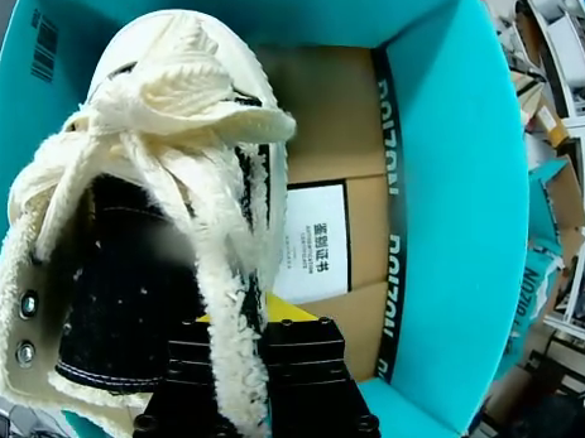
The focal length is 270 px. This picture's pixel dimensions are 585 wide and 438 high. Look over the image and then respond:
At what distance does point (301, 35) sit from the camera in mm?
202

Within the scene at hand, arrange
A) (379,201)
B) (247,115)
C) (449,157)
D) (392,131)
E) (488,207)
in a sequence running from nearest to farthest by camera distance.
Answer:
(247,115) → (488,207) → (449,157) → (392,131) → (379,201)

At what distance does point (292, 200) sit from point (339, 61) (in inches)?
5.95

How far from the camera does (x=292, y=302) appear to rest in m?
0.255

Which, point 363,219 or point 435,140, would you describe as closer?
point 435,140

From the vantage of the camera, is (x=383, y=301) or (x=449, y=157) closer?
(x=449, y=157)

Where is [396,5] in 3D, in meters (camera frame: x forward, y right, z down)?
(0.151, 0.091, -0.167)

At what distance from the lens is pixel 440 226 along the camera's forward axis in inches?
8.02

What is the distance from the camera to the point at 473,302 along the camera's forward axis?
171 millimetres

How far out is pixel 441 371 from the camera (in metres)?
0.196

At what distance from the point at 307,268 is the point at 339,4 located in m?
0.235

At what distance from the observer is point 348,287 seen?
0.880ft

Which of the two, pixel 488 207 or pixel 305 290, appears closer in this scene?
pixel 488 207

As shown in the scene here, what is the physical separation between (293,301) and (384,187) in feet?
0.478

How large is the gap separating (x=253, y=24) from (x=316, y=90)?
8.9cm

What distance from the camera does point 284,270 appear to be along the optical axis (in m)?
0.248

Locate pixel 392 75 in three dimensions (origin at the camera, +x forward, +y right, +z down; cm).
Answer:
(22.1, 10.2, -13.7)

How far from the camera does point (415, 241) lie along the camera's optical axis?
0.233 meters

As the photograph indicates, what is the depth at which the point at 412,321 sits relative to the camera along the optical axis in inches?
9.41

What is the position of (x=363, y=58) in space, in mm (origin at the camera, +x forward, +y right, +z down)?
(240, 81, -167)

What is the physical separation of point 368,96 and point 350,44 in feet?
0.188

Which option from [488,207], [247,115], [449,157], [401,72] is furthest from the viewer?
[401,72]

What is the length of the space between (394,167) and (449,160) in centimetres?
6.6
